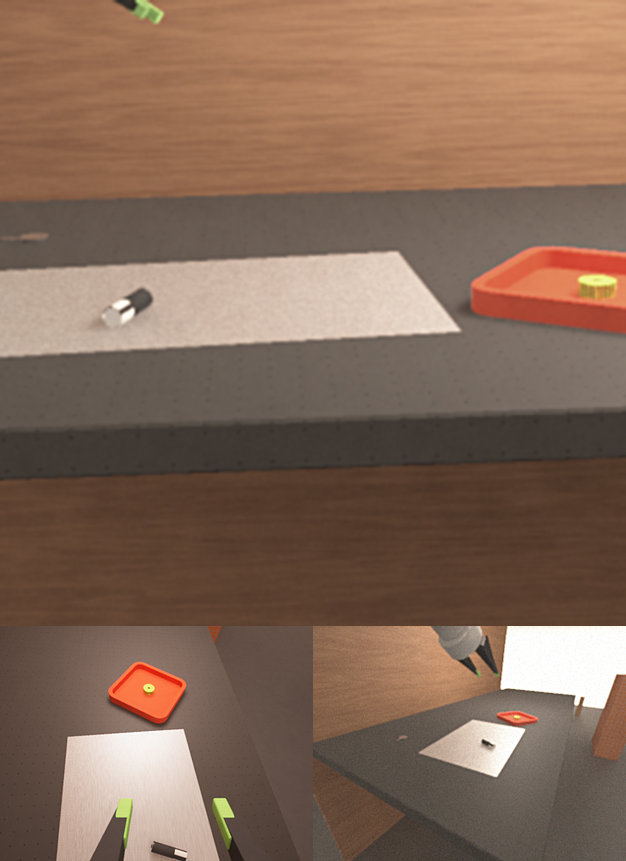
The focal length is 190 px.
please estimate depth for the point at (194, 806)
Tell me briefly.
Depth: 12.2 inches.

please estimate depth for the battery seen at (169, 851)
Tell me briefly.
Depth: 10.3 inches.

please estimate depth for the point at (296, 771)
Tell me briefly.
Depth: 43.4 inches.

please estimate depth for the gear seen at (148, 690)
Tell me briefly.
Depth: 16.5 inches.

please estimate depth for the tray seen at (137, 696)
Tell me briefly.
Depth: 16.5 inches.

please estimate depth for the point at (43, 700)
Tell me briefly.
Depth: 15.3 inches.

